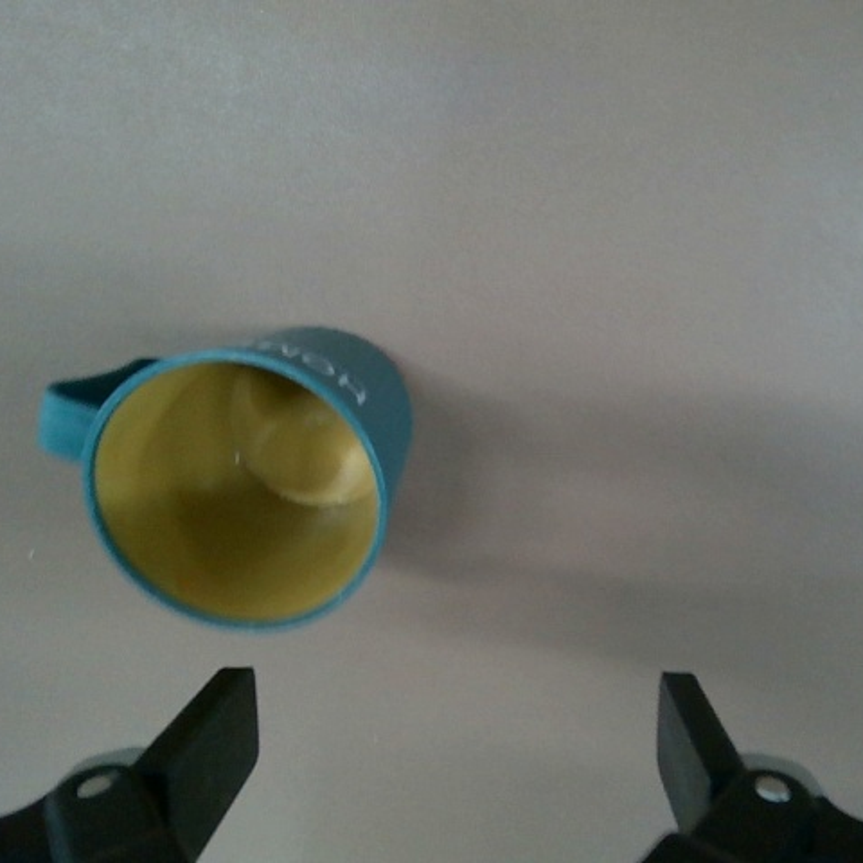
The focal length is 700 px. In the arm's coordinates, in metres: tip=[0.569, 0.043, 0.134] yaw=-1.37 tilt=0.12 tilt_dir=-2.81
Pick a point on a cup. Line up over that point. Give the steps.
Cup: pixel (243, 466)
Where the gripper would land: (475, 504)
Gap right in the image ≈ -0.093 m
Gap up in the image ≈ 0.020 m
Image right, in the arm's axes = (cos(yaw), sin(yaw)) = (cos(-1.37), sin(-1.37)) = (0.199, -0.980)
Image up, in the arm's axes = (-sin(yaw), cos(yaw)) = (0.980, 0.199)
Move = gap right × image right + gap up × image up = -0.093 × (0.199, -0.980) + 0.020 × (0.980, 0.199) = (0.001, 0.095) m
Goal = tip + move = (0.569, 0.043) + (0.001, 0.095) = (0.570, 0.138) m
Length of the move = √(0.001² + 0.095²) = 0.095 m
Lined up to begin with (within 0.02 m)? 0.095 ≥ 0.02, so no
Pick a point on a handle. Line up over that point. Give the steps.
Handle: pixel (71, 403)
Where the gripper would land: (475, 504)
Gap right in the image ≈ -0.114 m
Gap up in the image ≈ 0.060 m
Image right, in the arm's axes = (cos(yaw), sin(yaw)) = (cos(-1.37), sin(-1.37)) = (0.199, -0.980)
Image up, in the arm's axes = (-sin(yaw), cos(yaw)) = (0.980, 0.199)
Move = gap right × image right + gap up × image up = -0.114 × (0.199, -0.980) + 0.060 × (0.980, 0.199) = (0.036, 0.124) m
Goal = tip + move = (0.569, 0.043) + (0.036, 0.124) = (0.605, 0.167) m
Length of the move = √(0.036² + 0.124²) = 0.129 m
Lined up to begin with (within 0.02 m)? 0.129 ≥ 0.02, so no
